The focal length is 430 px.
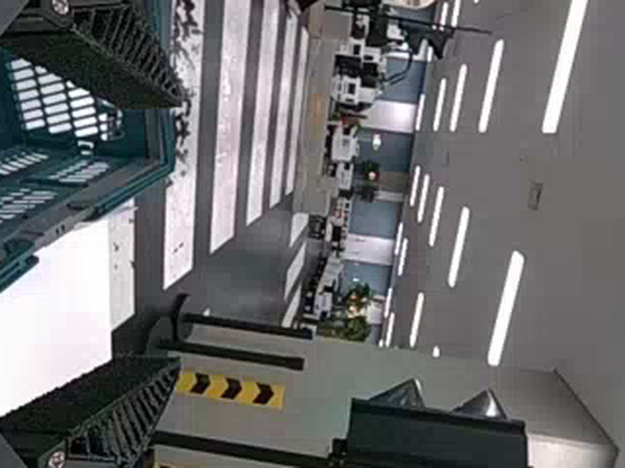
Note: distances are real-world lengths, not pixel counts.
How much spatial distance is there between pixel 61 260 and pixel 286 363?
2013 mm

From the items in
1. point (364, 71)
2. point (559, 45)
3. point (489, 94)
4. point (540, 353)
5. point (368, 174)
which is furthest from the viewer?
point (368, 174)

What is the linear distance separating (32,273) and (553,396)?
3.07 m

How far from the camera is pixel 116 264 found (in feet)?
6.65

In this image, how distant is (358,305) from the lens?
11.25m

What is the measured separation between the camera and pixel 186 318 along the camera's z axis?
287.2 centimetres

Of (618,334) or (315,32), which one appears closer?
(618,334)

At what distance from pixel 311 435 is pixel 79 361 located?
2172 mm

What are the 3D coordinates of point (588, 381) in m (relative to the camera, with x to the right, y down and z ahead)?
(1.777, 0.951, 2.596)

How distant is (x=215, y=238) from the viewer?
11.047ft

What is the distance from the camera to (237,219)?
3.88 meters

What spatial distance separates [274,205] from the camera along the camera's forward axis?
5313 millimetres

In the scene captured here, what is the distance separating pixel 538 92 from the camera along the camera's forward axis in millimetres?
4204

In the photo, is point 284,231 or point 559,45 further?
point 284,231

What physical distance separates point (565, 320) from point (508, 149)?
8.300 feet

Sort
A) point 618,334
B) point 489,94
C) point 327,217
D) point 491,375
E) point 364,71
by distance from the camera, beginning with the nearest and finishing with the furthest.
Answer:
1. point 618,334
2. point 491,375
3. point 489,94
4. point 364,71
5. point 327,217

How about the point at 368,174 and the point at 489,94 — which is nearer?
the point at 489,94

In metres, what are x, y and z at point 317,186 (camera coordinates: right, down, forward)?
(0.098, -0.826, 7.309)

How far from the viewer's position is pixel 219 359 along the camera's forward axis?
8.897ft

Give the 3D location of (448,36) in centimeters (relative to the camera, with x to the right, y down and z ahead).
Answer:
(190.5, -278.3, 578.0)

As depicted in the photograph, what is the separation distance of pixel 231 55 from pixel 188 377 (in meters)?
2.20

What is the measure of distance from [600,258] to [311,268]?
27.717 feet

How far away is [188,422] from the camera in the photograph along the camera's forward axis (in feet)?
8.41
